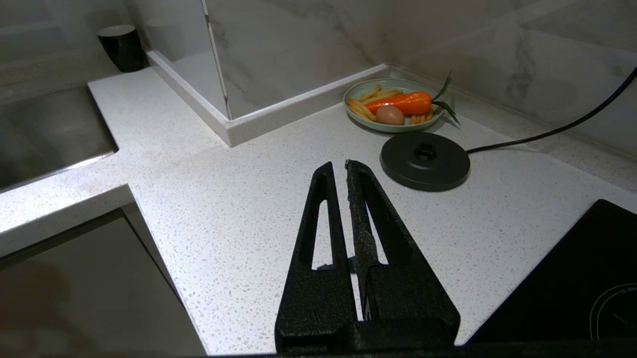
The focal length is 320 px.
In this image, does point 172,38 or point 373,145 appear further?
point 172,38

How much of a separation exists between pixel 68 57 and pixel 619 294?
118.4 cm

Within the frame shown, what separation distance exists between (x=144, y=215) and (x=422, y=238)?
389 millimetres

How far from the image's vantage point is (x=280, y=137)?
1.953 ft

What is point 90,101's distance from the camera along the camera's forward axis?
794 mm

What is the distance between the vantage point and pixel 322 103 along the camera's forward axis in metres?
0.660

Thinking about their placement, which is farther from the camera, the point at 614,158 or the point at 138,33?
the point at 138,33

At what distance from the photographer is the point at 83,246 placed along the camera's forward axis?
0.530m

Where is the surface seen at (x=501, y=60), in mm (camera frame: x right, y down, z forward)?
(316, -207, 549)

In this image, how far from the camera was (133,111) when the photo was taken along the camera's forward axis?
0.685m

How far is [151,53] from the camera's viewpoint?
0.823m

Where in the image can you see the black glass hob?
(572, 279)

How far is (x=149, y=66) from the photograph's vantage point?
0.855 metres

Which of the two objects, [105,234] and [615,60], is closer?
[615,60]

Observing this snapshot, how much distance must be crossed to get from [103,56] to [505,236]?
1.040 meters

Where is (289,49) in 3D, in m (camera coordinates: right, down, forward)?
(-0.053, -0.231, 0.565)

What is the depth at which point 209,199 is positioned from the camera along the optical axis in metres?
0.478

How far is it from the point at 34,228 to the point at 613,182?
2.811 feet
